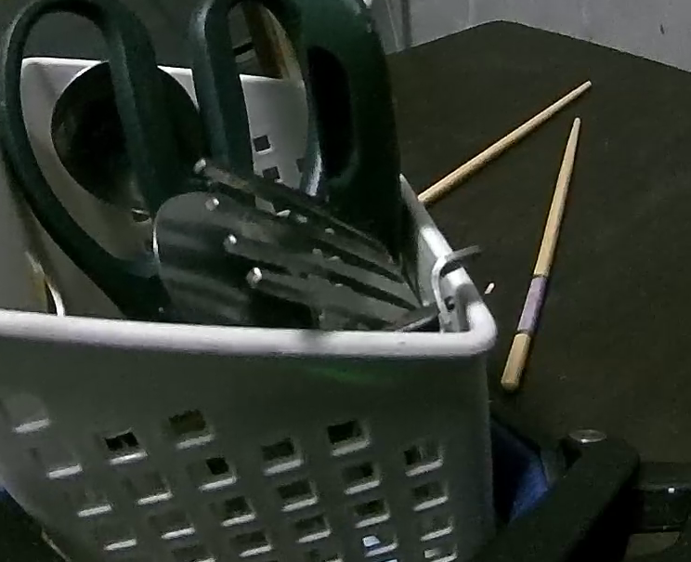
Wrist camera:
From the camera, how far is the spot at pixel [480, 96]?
523 millimetres
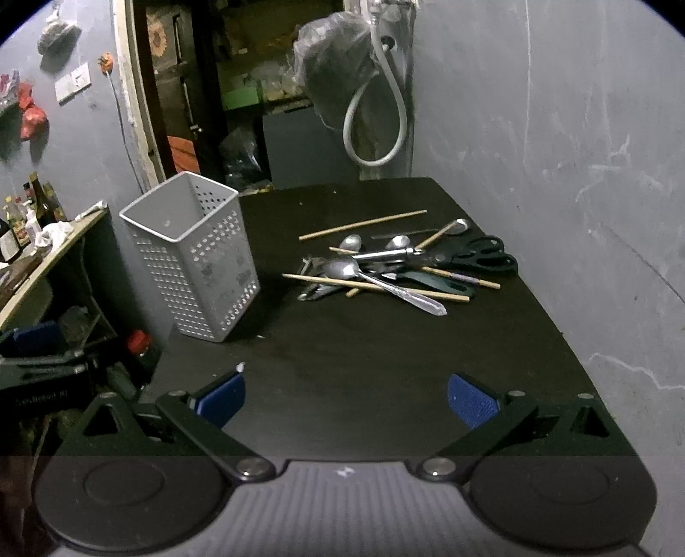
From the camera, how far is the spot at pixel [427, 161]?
751 millimetres
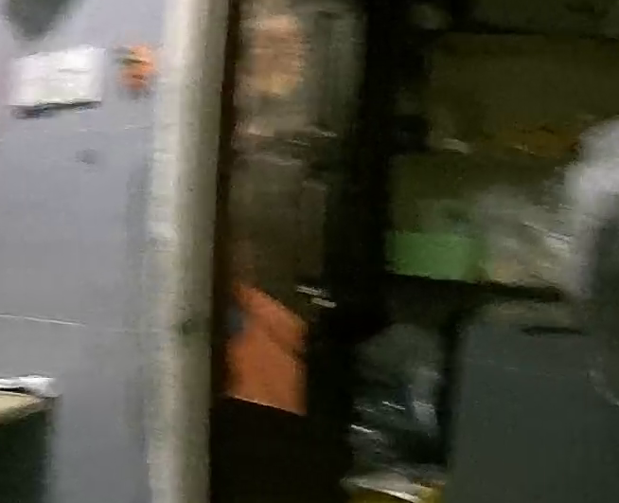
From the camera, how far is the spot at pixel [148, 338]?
1030 millimetres
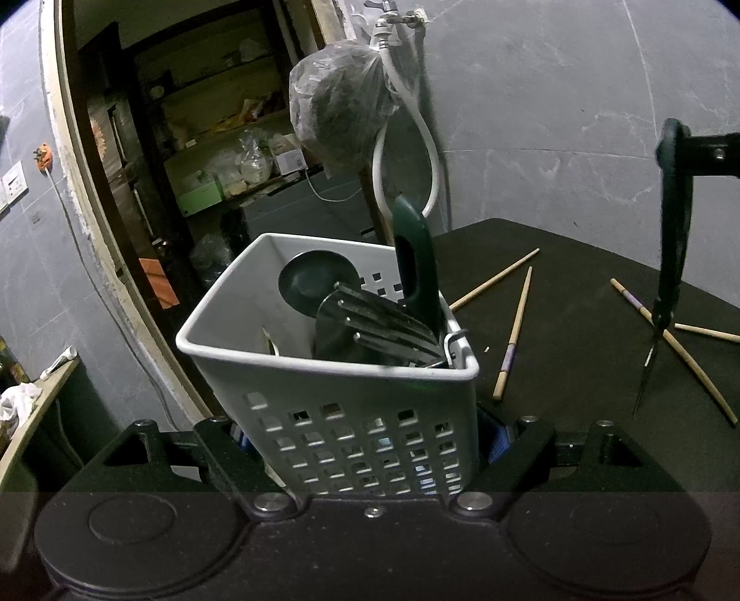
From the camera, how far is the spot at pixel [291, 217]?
1129 millimetres
